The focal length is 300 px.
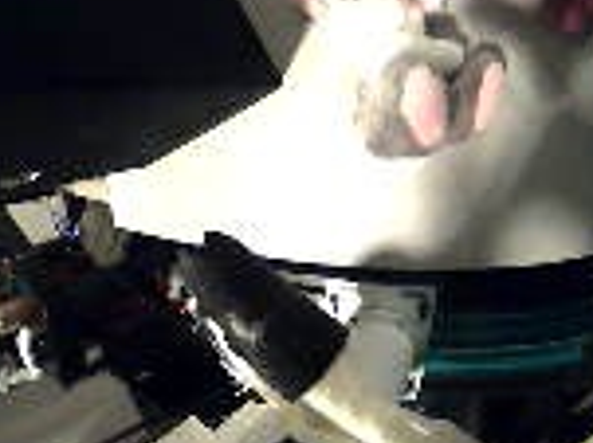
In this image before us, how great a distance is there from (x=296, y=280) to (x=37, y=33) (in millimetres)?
395

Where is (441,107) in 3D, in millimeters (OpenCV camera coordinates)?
(86, -57, 160)

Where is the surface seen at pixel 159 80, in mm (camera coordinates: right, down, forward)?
(-73, -75, 136)

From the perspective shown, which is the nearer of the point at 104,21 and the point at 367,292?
the point at 104,21

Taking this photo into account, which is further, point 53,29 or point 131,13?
point 131,13

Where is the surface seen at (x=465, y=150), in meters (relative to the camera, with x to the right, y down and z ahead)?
(0.150, -0.050, 0.251)

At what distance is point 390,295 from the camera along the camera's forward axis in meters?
0.364

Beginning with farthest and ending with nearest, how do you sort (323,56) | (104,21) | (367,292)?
(367,292) > (323,56) > (104,21)

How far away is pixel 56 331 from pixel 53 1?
3.063 feet

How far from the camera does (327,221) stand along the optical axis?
12.76 inches

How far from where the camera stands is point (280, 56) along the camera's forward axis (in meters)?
0.273

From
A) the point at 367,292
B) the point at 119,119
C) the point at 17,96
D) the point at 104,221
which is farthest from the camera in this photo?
the point at 104,221

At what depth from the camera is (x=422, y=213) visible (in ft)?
0.939

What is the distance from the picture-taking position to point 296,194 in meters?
0.326

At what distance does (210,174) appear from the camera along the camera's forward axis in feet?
1.186

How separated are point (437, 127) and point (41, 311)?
0.975m

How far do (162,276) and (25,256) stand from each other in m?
0.616

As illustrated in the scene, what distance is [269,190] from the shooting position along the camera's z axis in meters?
0.337

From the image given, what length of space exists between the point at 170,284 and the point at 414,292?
108.8 cm

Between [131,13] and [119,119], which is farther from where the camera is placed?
[119,119]

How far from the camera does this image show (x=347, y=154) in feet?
0.952

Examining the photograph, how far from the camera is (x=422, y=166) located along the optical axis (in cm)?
27.0

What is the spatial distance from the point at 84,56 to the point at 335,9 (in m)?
0.182
